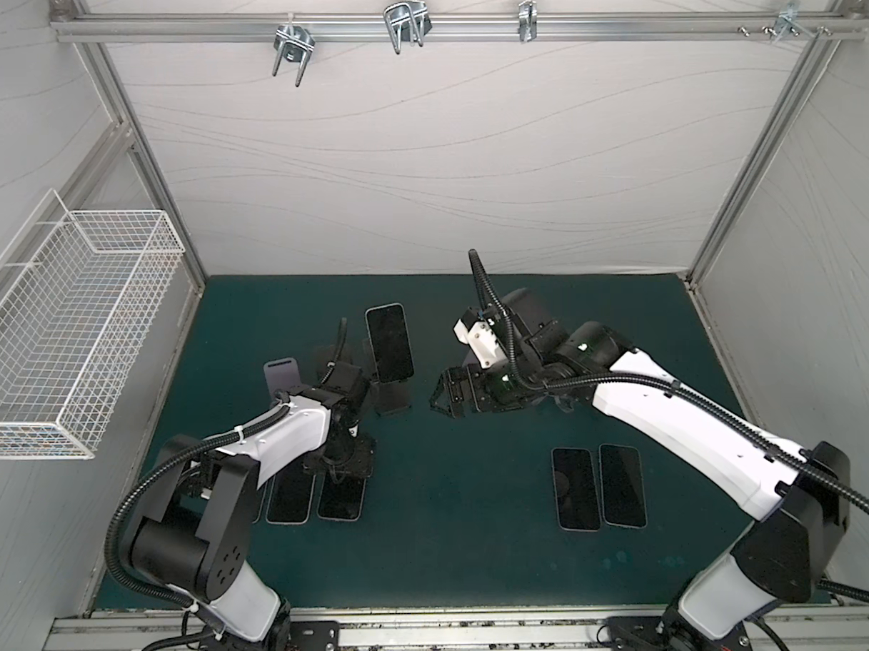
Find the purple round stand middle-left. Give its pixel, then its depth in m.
(281, 375), 0.947 m
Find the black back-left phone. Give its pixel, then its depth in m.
(388, 328), 0.950 m
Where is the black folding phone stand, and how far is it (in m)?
(331, 356), 0.957 m
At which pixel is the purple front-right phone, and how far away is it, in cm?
(574, 470), 92.2 cm
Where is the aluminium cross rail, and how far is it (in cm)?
(91, 27), 81.0 cm
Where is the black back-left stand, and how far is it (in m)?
(388, 397), 1.022 m
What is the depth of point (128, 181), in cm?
99.5
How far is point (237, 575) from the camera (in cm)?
49.6
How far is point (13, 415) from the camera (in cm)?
64.3
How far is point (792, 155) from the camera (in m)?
0.968
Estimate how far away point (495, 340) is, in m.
0.614
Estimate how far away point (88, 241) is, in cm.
81.0
